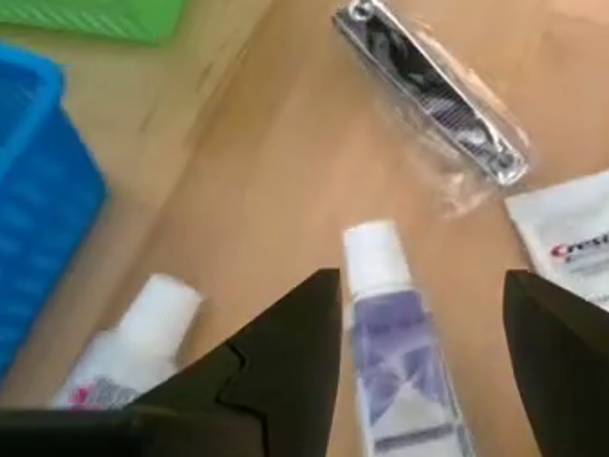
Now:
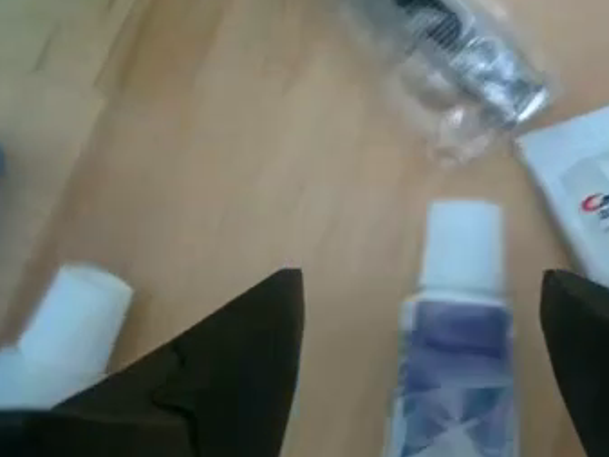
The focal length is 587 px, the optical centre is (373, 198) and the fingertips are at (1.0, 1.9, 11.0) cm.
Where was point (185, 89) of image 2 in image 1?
[252, 149]
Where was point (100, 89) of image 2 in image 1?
[187, 147]
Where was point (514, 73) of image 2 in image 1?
[503, 148]
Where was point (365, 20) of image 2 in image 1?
[391, 104]
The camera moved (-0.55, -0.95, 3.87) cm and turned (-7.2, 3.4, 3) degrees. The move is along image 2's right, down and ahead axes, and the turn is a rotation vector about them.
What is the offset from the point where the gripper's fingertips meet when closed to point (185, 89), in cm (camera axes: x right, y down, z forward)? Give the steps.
Same point in image 1: (252, 149)
Lens distortion: small
Without the rotation = (252, 149) rotated by (7.2, -3.4, -3) degrees = (208, 80)
Shift in x = 208 - 185 = 23 px
Pixels from centre = 208 - 373 = -165 px
Depth = (focal length * move right - pixels from centre * move ahead) / shift = (587 * (-0.55) - (-165) * 3.87) / 23 = (-322.85 - (-638.55)) / 23 = 315.7 / 23 = 13.7 cm
Right of the camera = (x - centre x) * depth / focal length = (185 - 373) * 13.7 / 587 = -4.4 cm
Down from the camera = (y - centre y) * depth / focal length = (89 - 198) * 13.7 / 587 = -2.5 cm
Offset = (right, down, depth) - fingertips = (-4.4, -2.5, 13.7) - (1.0, 1.9, 11.0) = (-5.4, -4.4, 2.7) cm
If I closed now, would that point be between the fingertips? no
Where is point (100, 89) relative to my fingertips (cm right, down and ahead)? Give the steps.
Same point in image 1: (187, 147)
Lens distortion: small
Without the rotation = (187, 147) rotated by (7.2, -3.4, -3) degrees = (140, 81)
Shift in x = 140 - 100 = 40 px
Pixels from centre = 140 - 373 = -233 px
Depth = (focal length * move right - pixels from centre * move ahead) / shift = (587 * (-0.55) - (-233) * 3.87) / 40 = (-322.85 - (-901.71)) / 40 = 578.86 / 40 = 14.5 cm
Right of the camera = (x - centre x) * depth / focal length = (100 - 373) * 14.5 / 587 = -6.7 cm
Down from the camera = (y - centre y) * depth / focal length = (89 - 198) * 14.5 / 587 = -2.7 cm
Offset = (right, down, depth) - fingertips = (-6.7, -2.7, 14.5) - (1.0, 1.9, 11.0) = (-7.7, -4.6, 3.5) cm
If I closed now, would that point be between the fingertips? no
